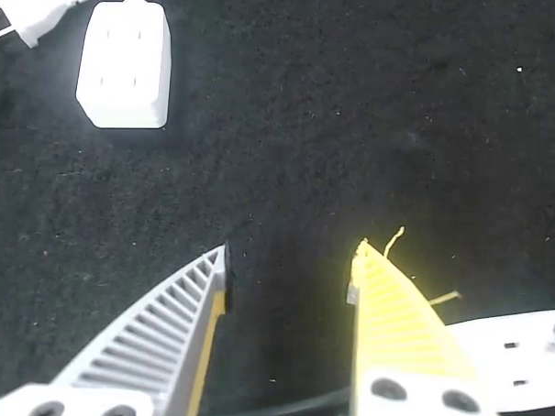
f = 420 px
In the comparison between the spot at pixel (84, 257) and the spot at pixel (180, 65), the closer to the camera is the spot at pixel (84, 257).
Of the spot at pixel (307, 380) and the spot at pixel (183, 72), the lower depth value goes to the spot at pixel (307, 380).
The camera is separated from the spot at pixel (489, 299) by 7 inches.
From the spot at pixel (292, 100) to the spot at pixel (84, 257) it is 4 inches.
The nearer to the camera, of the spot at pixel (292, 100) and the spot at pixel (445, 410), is the spot at pixel (445, 410).
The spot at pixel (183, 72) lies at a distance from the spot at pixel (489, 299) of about 6 inches.
